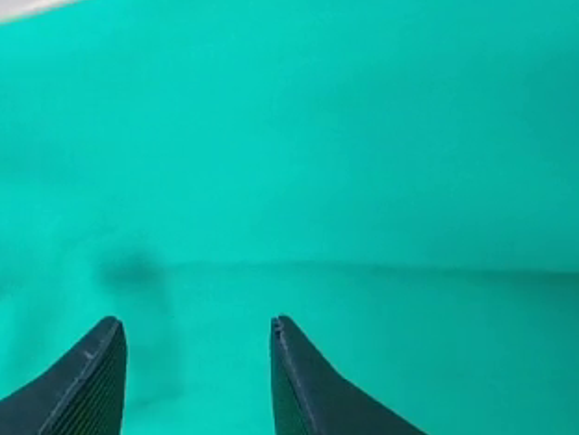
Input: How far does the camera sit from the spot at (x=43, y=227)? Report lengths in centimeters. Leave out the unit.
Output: 37.2
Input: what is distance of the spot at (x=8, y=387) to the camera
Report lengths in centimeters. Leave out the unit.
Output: 41.6
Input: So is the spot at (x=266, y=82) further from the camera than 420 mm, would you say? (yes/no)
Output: no
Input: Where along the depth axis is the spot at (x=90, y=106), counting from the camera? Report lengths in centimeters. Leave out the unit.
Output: 34.3
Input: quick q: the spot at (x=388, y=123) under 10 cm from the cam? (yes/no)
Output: no
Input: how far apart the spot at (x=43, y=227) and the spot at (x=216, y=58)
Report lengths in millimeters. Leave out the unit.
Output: 149
